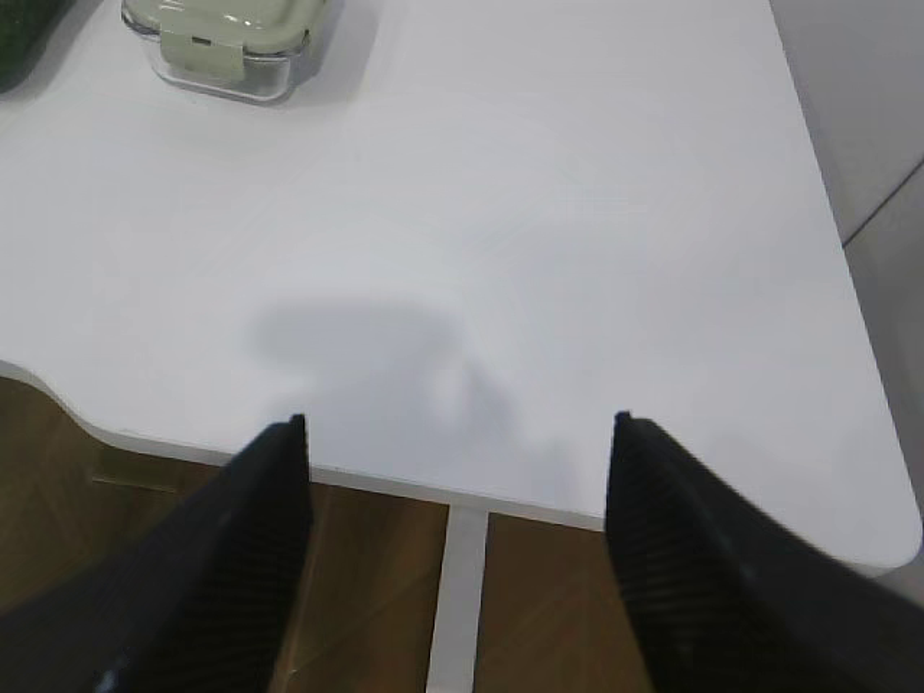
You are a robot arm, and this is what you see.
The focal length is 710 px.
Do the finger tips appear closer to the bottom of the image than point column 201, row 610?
No.
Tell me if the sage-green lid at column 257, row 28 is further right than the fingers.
No.
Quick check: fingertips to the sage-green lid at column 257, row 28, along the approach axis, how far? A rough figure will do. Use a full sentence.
The along-axis distance from the fingertips to the sage-green lid at column 257, row 28 works out to 328 mm.
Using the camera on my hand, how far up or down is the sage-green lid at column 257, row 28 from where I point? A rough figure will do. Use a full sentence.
To bring the jaws onto the sage-green lid at column 257, row 28 vertically in the wrist view, the gripper should travel 57 mm up.
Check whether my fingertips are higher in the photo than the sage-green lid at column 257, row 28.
No.
